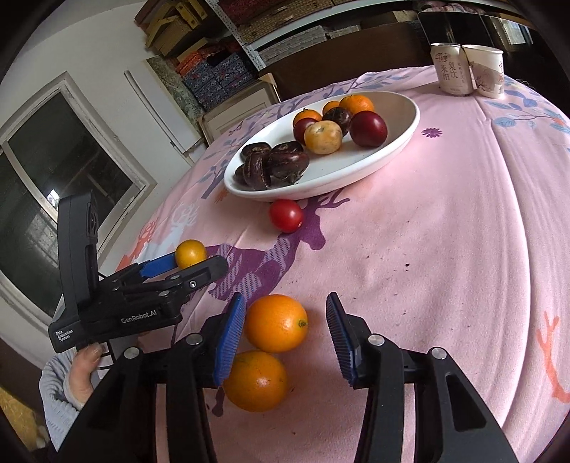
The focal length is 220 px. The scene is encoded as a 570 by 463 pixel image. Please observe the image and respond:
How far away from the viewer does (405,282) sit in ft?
0.387

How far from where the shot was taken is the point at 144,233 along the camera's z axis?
16.00 inches

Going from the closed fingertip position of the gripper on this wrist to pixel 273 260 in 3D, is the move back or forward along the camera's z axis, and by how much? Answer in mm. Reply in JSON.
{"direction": "forward", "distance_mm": 57}

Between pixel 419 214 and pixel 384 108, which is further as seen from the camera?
pixel 384 108

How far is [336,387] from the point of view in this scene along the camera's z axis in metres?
0.099

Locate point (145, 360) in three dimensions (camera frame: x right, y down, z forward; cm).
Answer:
(-5.5, 4.6, 6.3)

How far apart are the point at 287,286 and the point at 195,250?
10.5 centimetres

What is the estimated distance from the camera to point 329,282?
0.483ft

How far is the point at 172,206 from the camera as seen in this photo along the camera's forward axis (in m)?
0.415

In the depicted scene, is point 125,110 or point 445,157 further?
point 125,110

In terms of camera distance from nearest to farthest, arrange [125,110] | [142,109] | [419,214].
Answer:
[419,214]
[125,110]
[142,109]

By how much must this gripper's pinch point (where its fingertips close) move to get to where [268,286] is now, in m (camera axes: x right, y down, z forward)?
(-0.015, -0.002, 0.042)

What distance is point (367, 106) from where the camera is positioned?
0.225 meters

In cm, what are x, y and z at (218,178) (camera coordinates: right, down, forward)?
(-12.7, -11.9, 38.4)

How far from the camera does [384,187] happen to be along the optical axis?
0.174m

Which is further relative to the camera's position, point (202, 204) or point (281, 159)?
point (202, 204)

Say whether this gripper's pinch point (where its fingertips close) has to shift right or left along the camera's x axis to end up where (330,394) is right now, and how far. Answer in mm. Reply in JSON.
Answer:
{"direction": "right", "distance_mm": 23}

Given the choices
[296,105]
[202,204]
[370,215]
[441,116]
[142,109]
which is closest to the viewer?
[370,215]

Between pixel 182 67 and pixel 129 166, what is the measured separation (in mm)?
832

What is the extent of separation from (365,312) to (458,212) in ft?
0.328

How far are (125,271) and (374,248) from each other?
0.789ft

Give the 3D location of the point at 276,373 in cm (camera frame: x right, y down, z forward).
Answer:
(-0.5, 6.8, 10.0)

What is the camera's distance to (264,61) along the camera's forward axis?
0.948 m

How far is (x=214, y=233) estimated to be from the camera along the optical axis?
10.45 inches

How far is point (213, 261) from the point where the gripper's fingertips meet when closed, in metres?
0.073

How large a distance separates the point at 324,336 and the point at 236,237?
0.149 meters

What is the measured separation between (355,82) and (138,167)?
1317 mm
